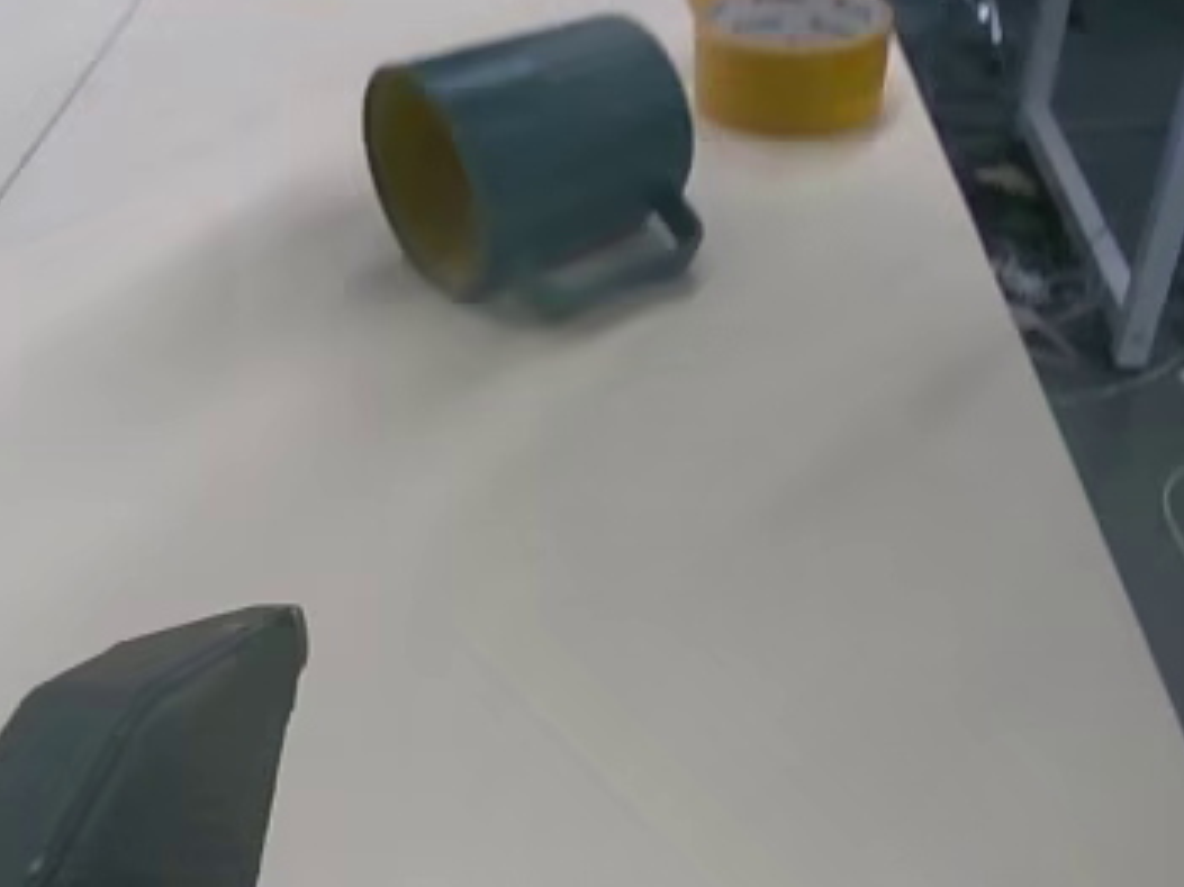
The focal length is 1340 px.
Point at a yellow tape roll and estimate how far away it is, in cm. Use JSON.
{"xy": [794, 48], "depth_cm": 57.0}
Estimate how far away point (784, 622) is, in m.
0.372
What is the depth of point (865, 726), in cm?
34.3
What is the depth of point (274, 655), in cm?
9.7
